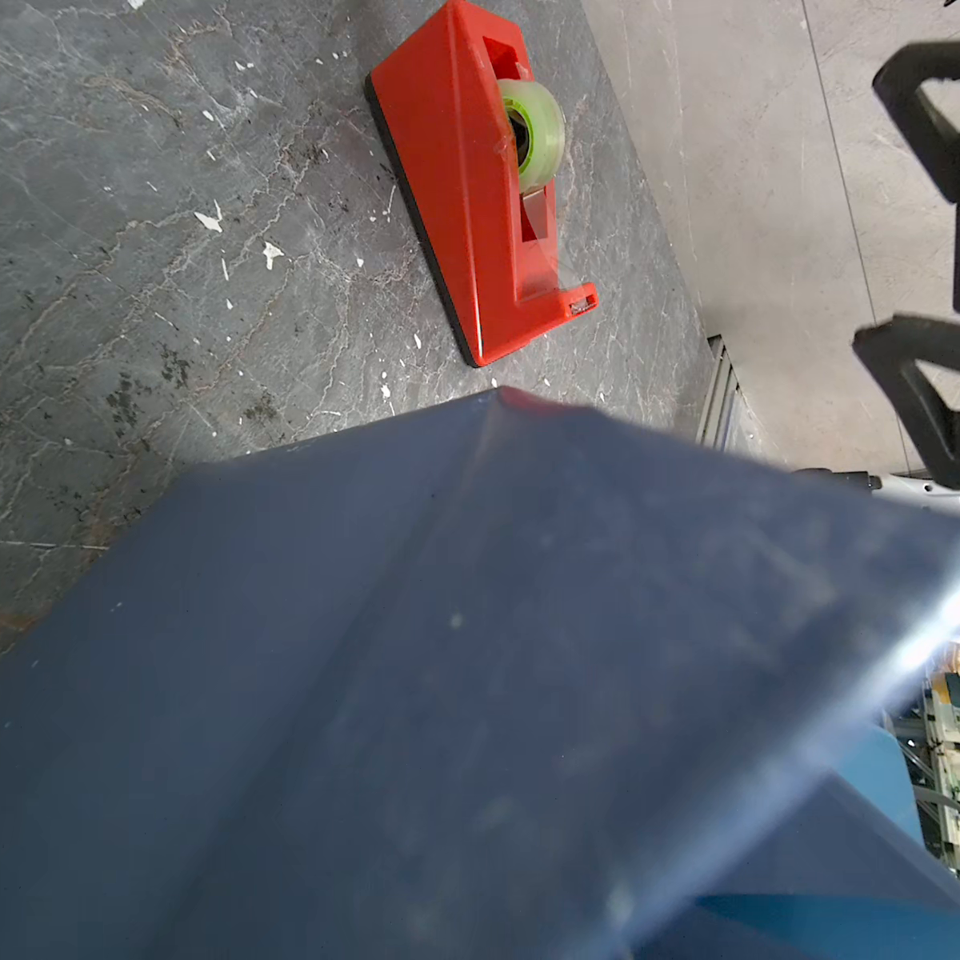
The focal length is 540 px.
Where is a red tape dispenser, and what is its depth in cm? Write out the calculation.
Position in the image: (476, 191)
Opposite edges: (413, 202), (564, 147)
Size in the image = sqrt((564 - 413)**2 + (202 - 147)**2) = 161 px
Physical size ~ 8.2 cm
Distance = focal length * physical size / size in the image = 540 * 8.2 / 161 = 27.5 cm
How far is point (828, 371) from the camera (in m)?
0.731
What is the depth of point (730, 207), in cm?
65.7
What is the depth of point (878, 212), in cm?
60.2
